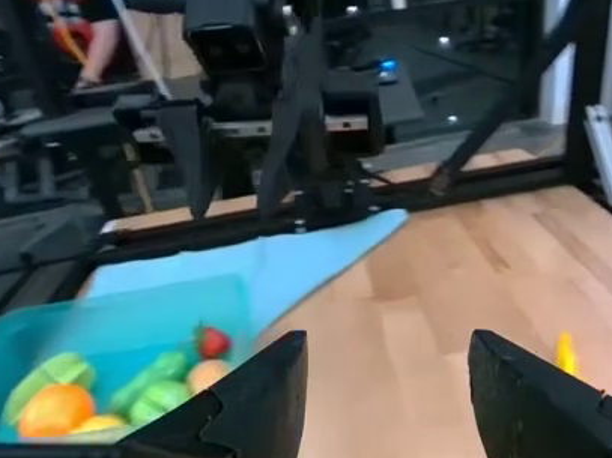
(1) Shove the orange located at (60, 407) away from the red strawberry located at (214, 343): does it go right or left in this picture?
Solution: left
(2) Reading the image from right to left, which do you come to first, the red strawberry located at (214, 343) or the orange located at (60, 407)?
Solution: the red strawberry
